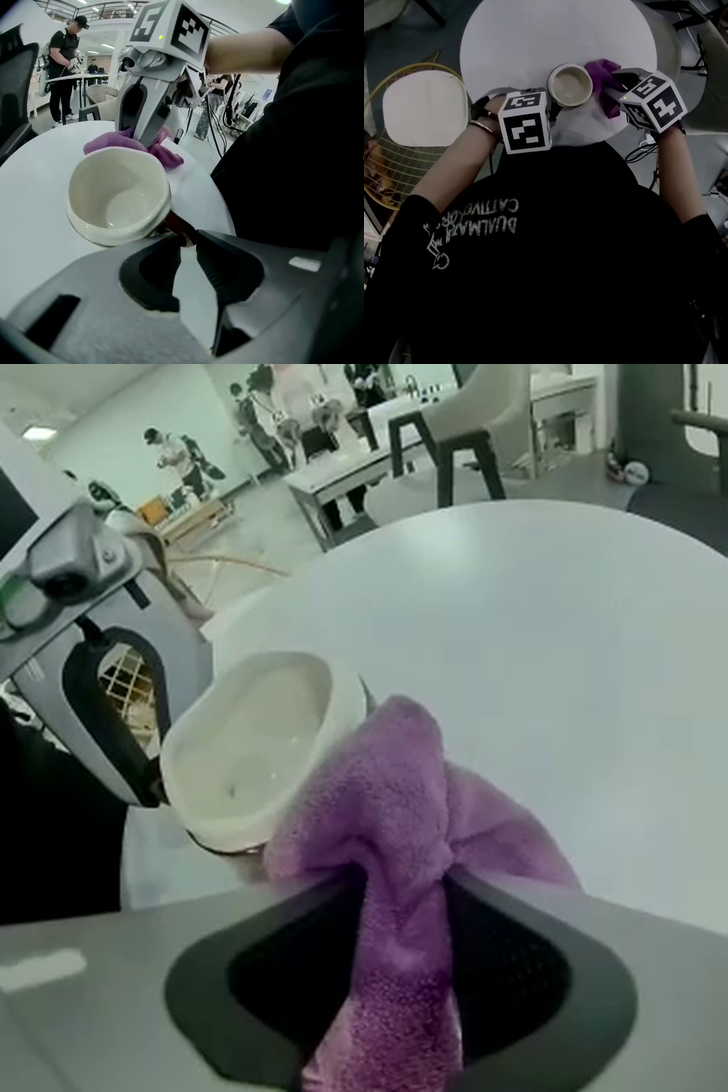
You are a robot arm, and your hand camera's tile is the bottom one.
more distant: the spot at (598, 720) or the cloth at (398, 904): spot at (598, 720)
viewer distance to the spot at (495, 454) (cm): 59.4
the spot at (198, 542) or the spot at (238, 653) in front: spot at (238, 653)
